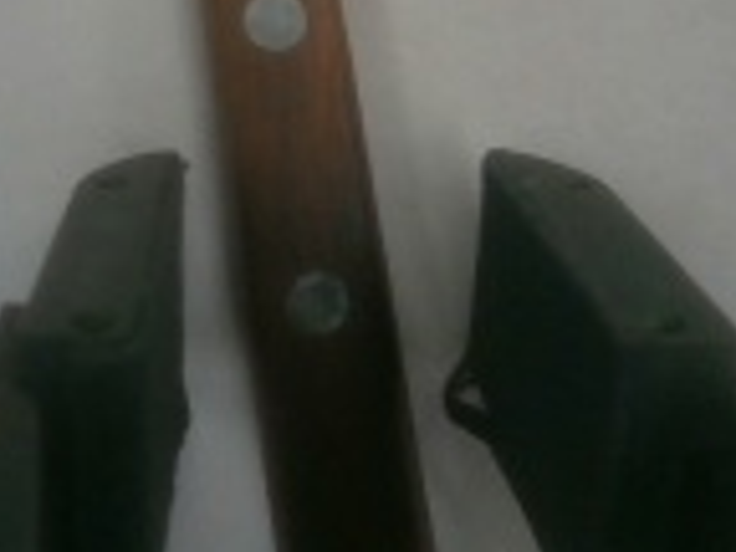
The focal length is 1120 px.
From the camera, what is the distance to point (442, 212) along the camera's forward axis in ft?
0.382

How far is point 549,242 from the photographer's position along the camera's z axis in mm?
82

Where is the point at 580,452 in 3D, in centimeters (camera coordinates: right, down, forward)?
(1.4, 1.2, 7.8)

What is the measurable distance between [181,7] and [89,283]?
46mm

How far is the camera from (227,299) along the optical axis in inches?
4.55

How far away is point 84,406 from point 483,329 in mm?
46

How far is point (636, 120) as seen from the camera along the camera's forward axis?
11.7 centimetres

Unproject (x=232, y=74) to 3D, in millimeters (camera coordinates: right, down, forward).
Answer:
(-13, -20, 106)

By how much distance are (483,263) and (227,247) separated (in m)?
0.027

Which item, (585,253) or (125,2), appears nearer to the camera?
(585,253)

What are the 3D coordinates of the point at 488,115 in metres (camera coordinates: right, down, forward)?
(0.012, -0.017, 0.115)

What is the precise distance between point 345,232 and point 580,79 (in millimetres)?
30

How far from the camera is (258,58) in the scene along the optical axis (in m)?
0.105

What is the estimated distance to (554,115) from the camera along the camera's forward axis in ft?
0.381

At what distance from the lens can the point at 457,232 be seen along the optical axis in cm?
11.7

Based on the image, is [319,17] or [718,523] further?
[319,17]

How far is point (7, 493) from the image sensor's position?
61mm

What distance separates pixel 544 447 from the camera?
84 millimetres

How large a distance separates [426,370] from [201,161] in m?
0.032

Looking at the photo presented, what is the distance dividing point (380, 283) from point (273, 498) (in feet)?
0.073

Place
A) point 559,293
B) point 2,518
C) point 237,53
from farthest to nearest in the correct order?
1. point 237,53
2. point 559,293
3. point 2,518

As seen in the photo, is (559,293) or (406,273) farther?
(406,273)

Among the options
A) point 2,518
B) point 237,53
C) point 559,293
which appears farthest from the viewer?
point 237,53
